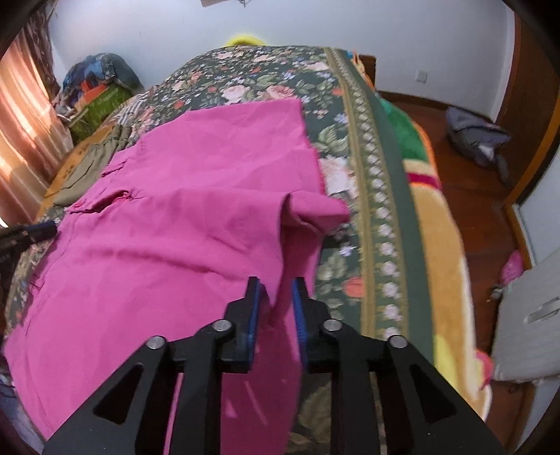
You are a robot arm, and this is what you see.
30 centimetres — is the pants at pixel (192,245) closer than that to the camera? Yes or no?
yes
Which lies at a shorter distance from the camera: the spot at pixel (261,411) or the spot at pixel (435,240)?
It looks like the spot at pixel (261,411) is nearer.
Please report the distance between the lens and the spot at pixel (300,273). (Unit: cm)
The spot at pixel (300,273) sits about 14.8 centimetres away.
